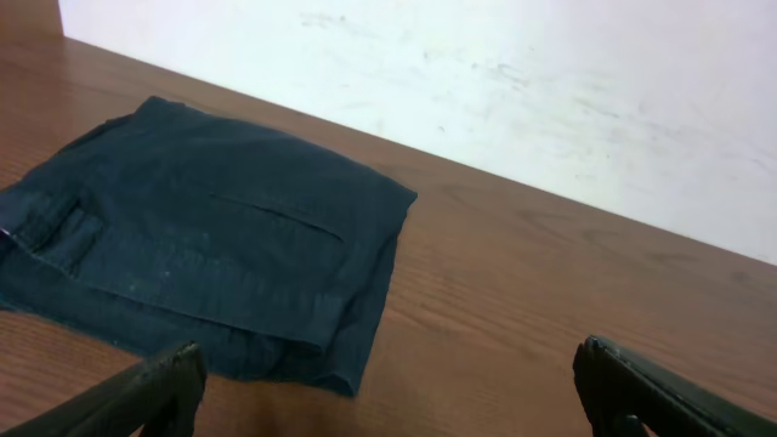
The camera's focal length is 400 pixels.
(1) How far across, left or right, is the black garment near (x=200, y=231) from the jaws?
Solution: For the black garment near (x=200, y=231): 130 millimeters left.
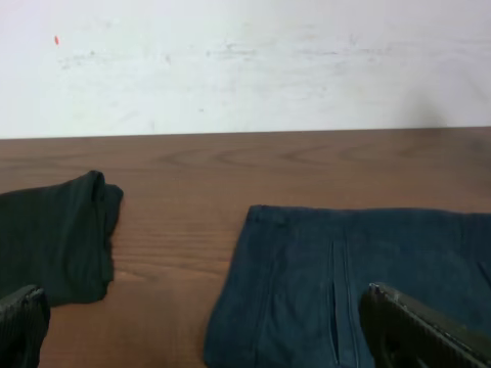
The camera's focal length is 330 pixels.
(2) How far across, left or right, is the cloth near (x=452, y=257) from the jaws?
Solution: For the cloth near (x=452, y=257): 248 millimeters right.
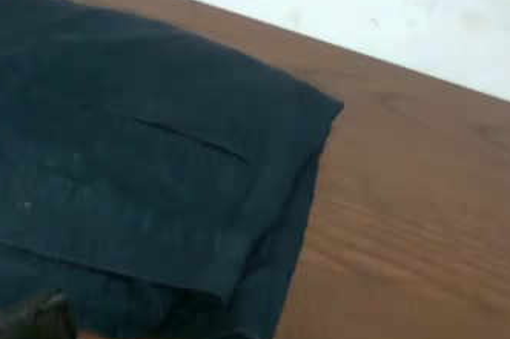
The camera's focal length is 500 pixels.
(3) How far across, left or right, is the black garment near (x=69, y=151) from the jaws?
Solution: For the black garment near (x=69, y=151): 130 millimeters left.
